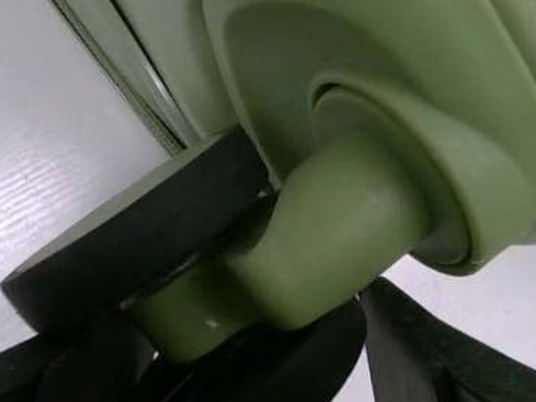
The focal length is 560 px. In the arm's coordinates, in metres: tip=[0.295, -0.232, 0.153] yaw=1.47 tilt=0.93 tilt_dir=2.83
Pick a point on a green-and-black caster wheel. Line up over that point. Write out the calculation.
Green-and-black caster wheel: at (250, 398)
Going straight down, the gripper lands at: (251, 266)
Offset right in the picture ~ -0.011 m
Offset up in the picture ~ -0.022 m
Picture right, in the arm's axes = (cos(yaw), sin(yaw)) = (cos(1.47), sin(1.47)) = (0.101, 0.995)
Picture up, in the arm's axes = (-sin(yaw), cos(yaw)) = (-0.995, 0.101)
Move = offset right * picture right + offset up * picture up = -0.011 * (0.101, 0.995) + (-0.022) * (-0.995, 0.101) = (0.021, -0.013) m
Target = tip + move = (0.295, -0.232) + (0.021, -0.013) = (0.316, -0.245) m
Length of the move = sqrt(0.021**2 + (-0.013)**2) = 0.025 m
Lined up to begin with (within 0.02 m)? 0.025 >= 0.02, so no
